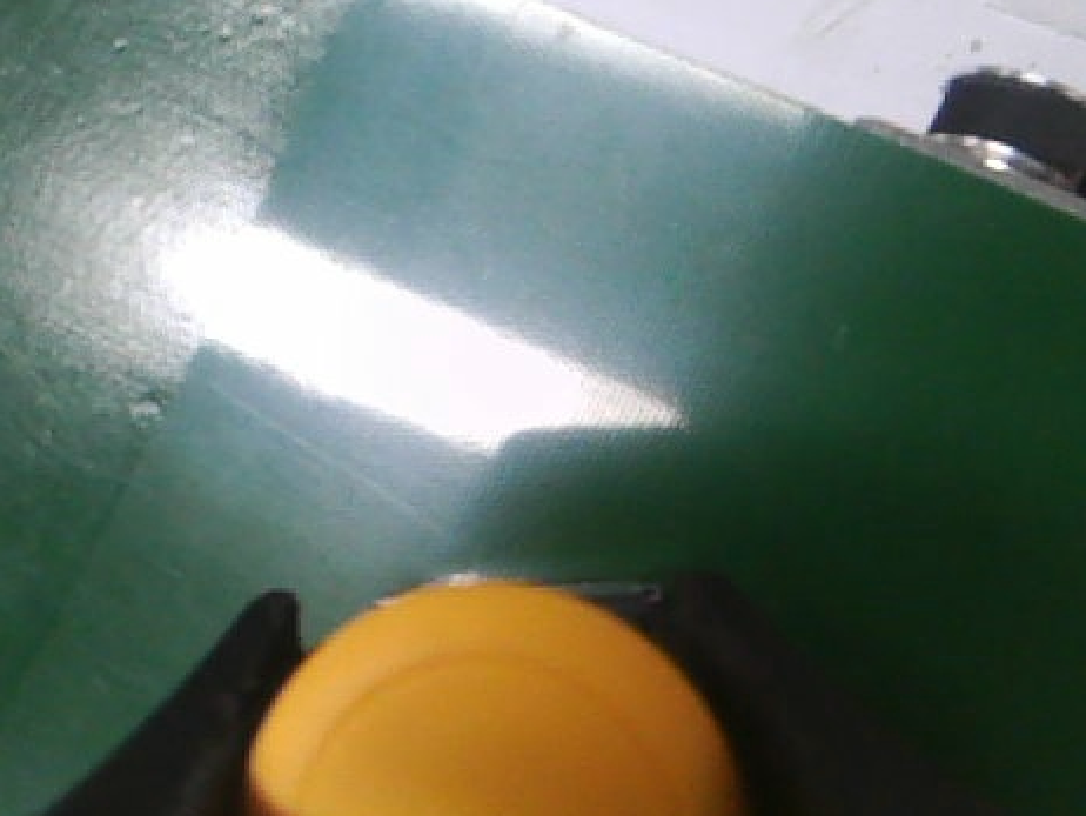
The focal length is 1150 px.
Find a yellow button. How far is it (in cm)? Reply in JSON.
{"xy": [490, 774], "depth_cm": 8.2}
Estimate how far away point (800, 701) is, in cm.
8.8
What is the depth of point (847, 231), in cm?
15.9
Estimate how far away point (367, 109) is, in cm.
17.0
